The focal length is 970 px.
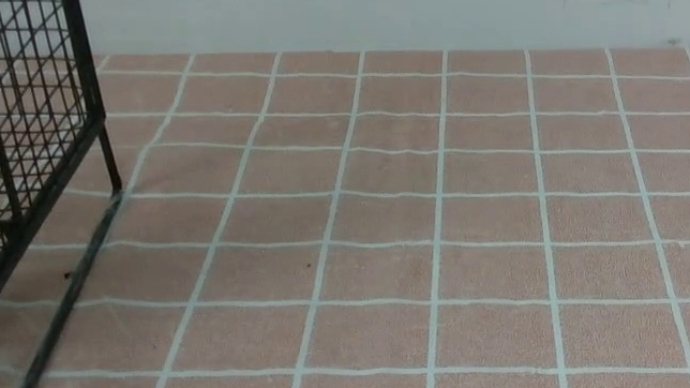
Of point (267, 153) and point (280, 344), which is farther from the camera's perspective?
point (267, 153)

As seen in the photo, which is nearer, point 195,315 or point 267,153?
point 195,315

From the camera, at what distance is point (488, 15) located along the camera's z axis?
579 mm

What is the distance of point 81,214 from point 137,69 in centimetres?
15.1

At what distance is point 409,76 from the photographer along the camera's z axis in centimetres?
56.3

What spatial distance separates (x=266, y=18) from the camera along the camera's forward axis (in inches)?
23.37

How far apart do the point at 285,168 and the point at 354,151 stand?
36 mm

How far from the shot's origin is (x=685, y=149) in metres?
0.48

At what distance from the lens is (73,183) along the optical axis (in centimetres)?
48.1

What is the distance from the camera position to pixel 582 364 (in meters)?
0.35

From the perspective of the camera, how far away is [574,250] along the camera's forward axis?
1.359 feet

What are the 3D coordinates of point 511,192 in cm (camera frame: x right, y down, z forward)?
(7.9, -0.1, 45.6)

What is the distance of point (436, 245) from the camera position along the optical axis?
424 mm

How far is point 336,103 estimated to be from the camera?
542 mm

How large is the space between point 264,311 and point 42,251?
0.352 ft

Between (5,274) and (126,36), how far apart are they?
0.28 metres

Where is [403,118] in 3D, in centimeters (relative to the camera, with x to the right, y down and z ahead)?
(3.1, -4.1, 52.3)

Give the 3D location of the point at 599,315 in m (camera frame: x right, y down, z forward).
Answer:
(0.101, 0.048, 0.377)

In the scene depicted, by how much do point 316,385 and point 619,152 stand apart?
215 mm

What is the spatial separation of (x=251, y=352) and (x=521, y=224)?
0.14 meters

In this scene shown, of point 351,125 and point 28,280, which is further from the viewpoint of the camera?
point 351,125

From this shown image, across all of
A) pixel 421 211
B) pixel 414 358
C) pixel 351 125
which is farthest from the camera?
pixel 351 125

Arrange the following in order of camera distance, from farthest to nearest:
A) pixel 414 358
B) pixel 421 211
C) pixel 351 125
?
1. pixel 351 125
2. pixel 421 211
3. pixel 414 358
